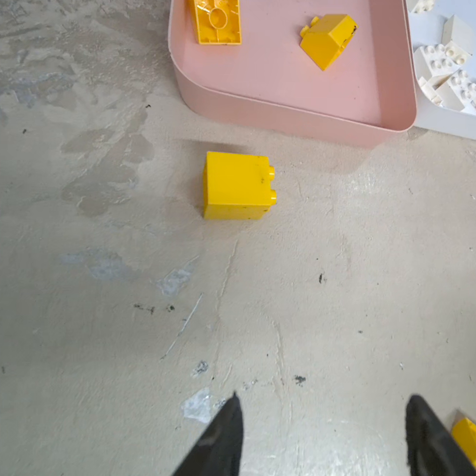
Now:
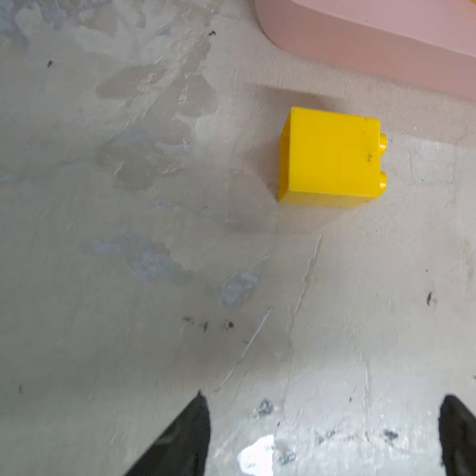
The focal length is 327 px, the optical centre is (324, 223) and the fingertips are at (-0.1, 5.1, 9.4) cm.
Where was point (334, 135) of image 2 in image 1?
[237, 168]
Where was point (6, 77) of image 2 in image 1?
out of view
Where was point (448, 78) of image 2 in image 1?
[315, 129]
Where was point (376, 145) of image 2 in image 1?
[267, 173]
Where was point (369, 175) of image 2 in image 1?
[263, 192]
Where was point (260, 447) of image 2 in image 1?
[199, 396]
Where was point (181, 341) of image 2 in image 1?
[133, 323]
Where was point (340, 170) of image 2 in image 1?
[242, 190]
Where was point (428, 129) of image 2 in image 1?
[310, 163]
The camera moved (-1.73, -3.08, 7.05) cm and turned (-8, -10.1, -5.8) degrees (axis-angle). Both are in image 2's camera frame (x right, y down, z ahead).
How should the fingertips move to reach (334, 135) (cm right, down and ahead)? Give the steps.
Match in image 1: (237, 168)
Lens distortion: small
With the camera's turn undone = (237, 168) rotated by (8, 10.1, 5.8) degrees = (303, 116)
Parallax in x = 303 - 334 = -31 px
Pixels from centre = 303 - 324 = -21 px
Depth = (focal length * move right - pixels from centre * move ahead) / parallax = (327 * (-1.73) - (-21) * 7.05) / (-31) = (-565.71 - (-148.05)) / (-31) = -417.66 / (-31) = 13.5 cm
Right of the camera ~ 0.4 cm
Down from the camera ~ -3.4 cm
Offset = (right, down, depth) - fingertips = (0.4, -3.4, 13.5) - (-0.1, 5.1, 9.4) = (0.5, -8.5, 4.1) cm
Is that point where the fingertips would close? no
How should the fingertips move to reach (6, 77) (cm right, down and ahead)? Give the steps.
Match in image 1: out of view, so can't triangulate
Depth by eye ~ 13.2 cm
Right of the camera ~ -12.9 cm
Down from the camera ~ -5.5 cm
Offset = (right, down, depth) - fingertips = (-12.9, -5.5, 13.2) - (-0.1, 5.1, 9.4) = (-12.8, -10.6, 3.8) cm
Is that point where the fingertips would close? no
